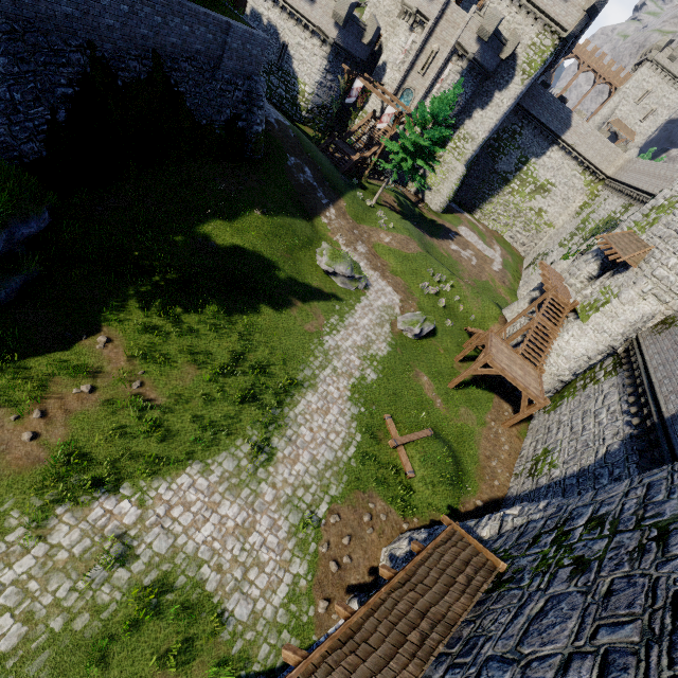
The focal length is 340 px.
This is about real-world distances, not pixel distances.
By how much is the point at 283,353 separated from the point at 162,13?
47.8ft

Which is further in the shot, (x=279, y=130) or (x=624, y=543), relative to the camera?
(x=279, y=130)

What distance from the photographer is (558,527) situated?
288 inches

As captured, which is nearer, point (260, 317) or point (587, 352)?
point (260, 317)

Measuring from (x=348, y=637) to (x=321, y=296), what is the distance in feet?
52.8

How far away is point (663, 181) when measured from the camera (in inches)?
1168

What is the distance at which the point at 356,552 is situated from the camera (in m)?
11.5

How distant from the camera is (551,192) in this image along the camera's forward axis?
46188 millimetres

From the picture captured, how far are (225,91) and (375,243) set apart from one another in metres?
14.5

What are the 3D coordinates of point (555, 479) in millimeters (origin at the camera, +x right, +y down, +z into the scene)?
(9216, 5972, 14422)

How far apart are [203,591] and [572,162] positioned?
56852 mm

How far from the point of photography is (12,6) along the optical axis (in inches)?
396

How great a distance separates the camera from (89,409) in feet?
33.1

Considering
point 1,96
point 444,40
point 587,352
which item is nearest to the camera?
point 1,96

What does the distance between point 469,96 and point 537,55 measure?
22.4 feet

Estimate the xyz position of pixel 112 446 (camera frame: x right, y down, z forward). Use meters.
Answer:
(-6.54, 3.11, 9.80)

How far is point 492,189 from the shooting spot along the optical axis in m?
48.3

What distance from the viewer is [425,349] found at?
2202 centimetres

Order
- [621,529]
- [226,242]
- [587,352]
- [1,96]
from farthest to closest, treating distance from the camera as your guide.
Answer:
[587,352], [226,242], [1,96], [621,529]

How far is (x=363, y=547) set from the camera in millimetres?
11727

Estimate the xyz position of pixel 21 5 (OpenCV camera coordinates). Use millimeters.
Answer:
(-9549, -10028, 10203)

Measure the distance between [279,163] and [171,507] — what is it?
23.0 meters

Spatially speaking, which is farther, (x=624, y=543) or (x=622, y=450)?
(x=622, y=450)
